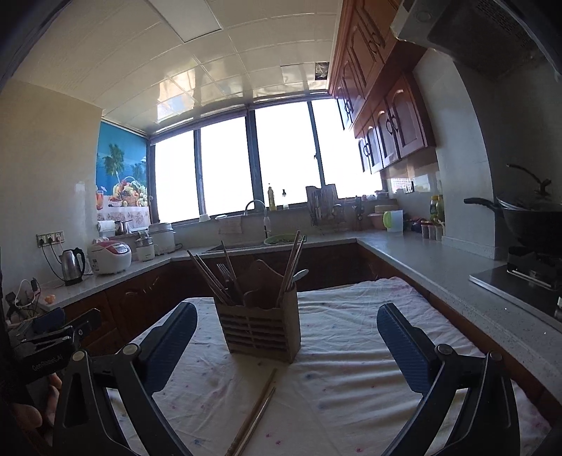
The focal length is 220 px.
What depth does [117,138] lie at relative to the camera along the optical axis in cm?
156.8

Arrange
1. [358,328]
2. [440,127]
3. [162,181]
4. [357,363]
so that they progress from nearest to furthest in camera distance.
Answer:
[357,363] < [358,328] < [440,127] < [162,181]

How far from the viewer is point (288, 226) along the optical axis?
195.3 cm

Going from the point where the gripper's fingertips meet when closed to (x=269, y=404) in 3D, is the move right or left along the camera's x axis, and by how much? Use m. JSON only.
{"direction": "left", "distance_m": 0.024}

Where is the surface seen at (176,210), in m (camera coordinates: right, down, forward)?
(-1.271, -0.353, 2.277)

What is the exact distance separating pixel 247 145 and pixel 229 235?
3.199 feet

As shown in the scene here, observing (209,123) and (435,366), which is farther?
(209,123)

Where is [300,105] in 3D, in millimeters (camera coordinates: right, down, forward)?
(158, -1464, 2013)

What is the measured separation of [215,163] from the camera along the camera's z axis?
2186 millimetres

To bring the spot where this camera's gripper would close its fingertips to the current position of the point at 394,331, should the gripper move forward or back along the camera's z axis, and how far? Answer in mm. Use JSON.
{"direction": "back", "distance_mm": 46}

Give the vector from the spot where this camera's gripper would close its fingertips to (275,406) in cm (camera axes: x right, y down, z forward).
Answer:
(-1.5, 20.3, 11.6)

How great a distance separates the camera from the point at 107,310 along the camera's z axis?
84.0 centimetres

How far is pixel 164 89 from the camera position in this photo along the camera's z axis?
1344mm

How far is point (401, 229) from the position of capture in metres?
1.232

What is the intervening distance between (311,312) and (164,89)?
2076 millimetres

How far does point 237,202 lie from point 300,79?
1.423 meters

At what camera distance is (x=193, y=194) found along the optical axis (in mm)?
2234

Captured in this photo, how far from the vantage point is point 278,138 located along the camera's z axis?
2.084 meters

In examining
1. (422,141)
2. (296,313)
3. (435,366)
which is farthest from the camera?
(422,141)

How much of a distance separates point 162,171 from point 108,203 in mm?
879

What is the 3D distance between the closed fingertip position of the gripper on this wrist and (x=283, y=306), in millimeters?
221

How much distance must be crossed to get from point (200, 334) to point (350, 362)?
1.181 ft

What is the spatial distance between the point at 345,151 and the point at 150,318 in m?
2.259

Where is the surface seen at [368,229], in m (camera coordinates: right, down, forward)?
(0.690, -0.091, 1.709)

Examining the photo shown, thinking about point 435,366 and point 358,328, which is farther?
point 358,328

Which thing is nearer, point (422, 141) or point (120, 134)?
point (422, 141)

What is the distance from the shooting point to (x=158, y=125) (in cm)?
201.9
